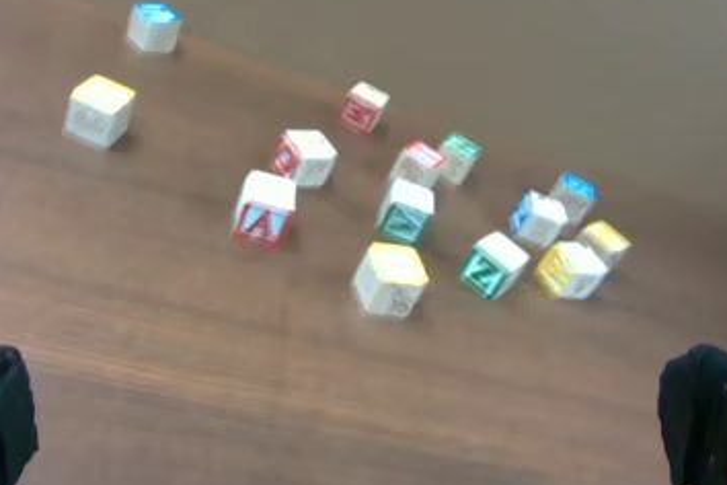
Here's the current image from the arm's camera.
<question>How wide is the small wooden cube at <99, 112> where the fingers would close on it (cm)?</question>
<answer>3.6 cm.</answer>
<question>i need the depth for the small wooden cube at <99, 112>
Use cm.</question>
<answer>40.4 cm.</answer>
